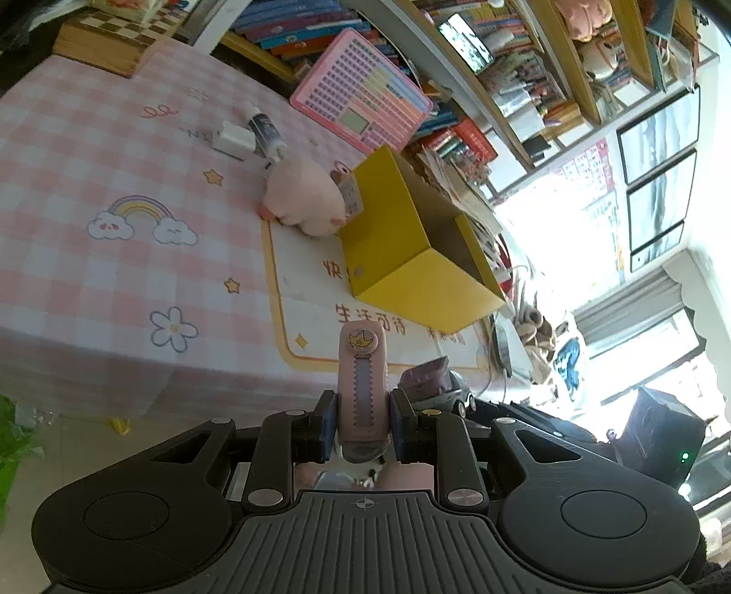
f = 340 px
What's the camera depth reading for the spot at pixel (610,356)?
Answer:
3277 millimeters
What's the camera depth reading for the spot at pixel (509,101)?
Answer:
705 millimeters
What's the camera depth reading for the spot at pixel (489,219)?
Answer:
924 millimeters
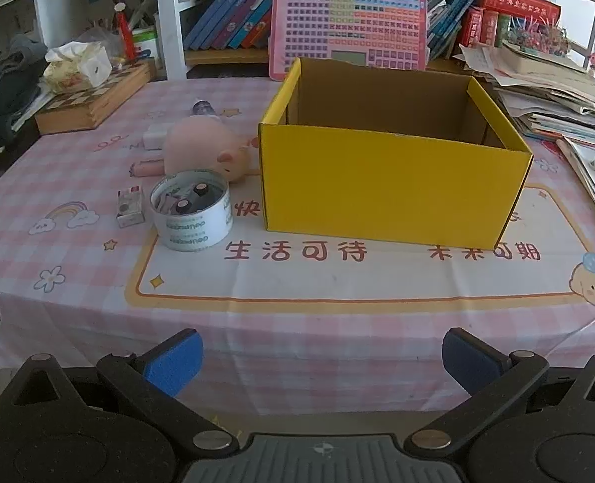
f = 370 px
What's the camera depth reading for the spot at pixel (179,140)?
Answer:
407 millimeters
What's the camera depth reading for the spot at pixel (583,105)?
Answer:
502 millimeters
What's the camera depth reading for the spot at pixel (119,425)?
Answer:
56 millimeters
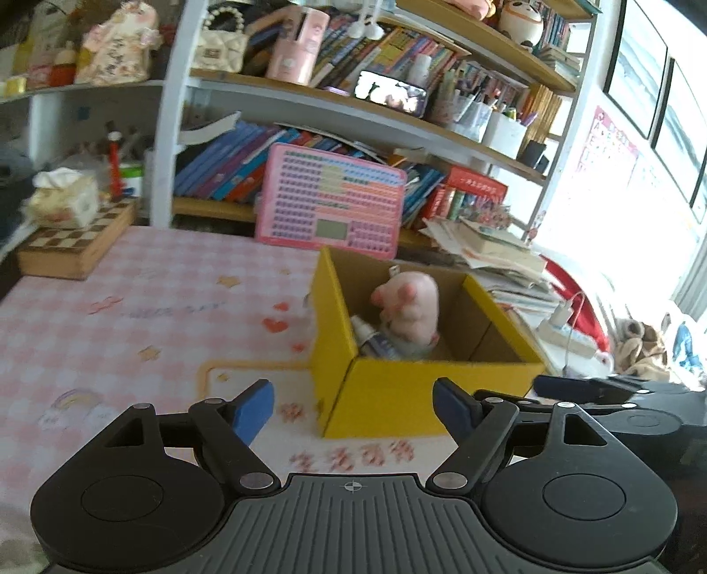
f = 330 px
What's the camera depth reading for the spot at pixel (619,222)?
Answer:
1336 millimeters
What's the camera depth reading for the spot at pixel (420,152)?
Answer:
826 millimeters
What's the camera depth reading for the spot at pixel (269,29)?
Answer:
494 millimeters
